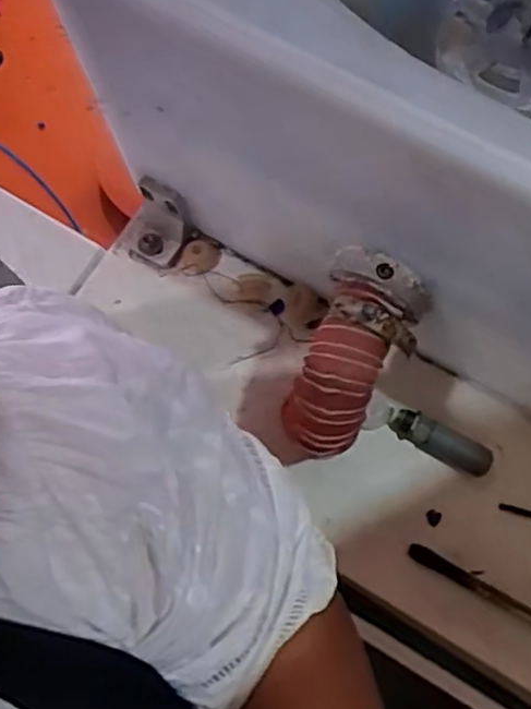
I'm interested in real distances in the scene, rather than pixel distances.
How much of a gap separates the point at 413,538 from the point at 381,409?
0.09 metres

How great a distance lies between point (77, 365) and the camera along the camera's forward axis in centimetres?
22.9

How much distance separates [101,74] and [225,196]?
0.380 feet

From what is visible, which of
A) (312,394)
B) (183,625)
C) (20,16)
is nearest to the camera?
(183,625)

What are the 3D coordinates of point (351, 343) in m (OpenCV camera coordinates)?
(0.050, -0.007, 0.407)

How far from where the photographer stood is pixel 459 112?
0.883 feet

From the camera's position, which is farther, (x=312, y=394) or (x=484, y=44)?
(x=484, y=44)

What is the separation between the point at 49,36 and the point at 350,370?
99.4 cm

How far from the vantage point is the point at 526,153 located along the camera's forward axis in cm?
26.7

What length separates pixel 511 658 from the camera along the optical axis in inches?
18.43

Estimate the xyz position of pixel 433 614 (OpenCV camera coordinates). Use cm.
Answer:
(11.0, 16.7, 47.9)

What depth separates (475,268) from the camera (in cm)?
36.8

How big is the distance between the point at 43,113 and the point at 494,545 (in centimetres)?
97.9

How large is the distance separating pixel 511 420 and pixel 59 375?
369 millimetres

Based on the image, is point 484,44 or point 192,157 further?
point 484,44

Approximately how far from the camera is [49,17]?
3.723 feet

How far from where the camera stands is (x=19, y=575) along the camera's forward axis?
22.3 cm

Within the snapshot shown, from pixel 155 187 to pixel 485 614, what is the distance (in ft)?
1.19

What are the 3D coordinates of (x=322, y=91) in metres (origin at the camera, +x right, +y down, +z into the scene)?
(0.024, -0.112, 0.289)

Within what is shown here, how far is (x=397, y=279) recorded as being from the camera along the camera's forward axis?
0.40 metres

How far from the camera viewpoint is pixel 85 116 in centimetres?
111.7

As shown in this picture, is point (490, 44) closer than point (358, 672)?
No

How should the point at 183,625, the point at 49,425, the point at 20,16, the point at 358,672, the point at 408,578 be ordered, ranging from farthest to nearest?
the point at 20,16
the point at 408,578
the point at 358,672
the point at 183,625
the point at 49,425
